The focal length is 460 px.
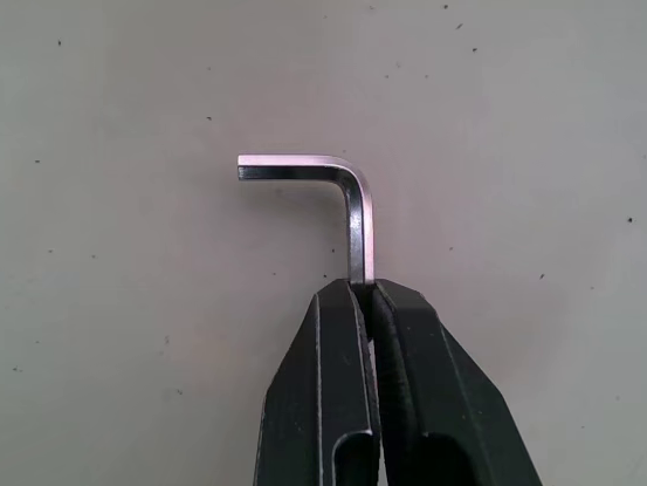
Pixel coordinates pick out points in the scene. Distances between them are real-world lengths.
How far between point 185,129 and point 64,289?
0.044 meters

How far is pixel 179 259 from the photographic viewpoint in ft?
0.326

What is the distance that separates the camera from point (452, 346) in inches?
2.83

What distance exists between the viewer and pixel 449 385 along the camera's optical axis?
0.213ft

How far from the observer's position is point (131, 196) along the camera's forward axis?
0.323 ft

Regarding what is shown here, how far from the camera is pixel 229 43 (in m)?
0.100

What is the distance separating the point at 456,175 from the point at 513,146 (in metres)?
0.015

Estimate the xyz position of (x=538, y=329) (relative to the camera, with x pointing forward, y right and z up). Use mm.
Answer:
(110, 50, -20)

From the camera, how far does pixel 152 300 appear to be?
0.099 m

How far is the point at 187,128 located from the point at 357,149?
0.037 meters

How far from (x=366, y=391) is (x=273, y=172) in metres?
0.052

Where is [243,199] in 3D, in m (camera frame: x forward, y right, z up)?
(0.102, -0.018, 0.010)

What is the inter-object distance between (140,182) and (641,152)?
116 millimetres

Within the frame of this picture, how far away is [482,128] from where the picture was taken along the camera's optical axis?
0.108 meters

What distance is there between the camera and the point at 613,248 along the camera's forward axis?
112mm

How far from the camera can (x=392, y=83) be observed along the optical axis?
10.5 cm

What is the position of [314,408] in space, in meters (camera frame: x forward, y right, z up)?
(0.061, -0.001, -0.022)

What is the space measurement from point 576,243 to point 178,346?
9.4 cm
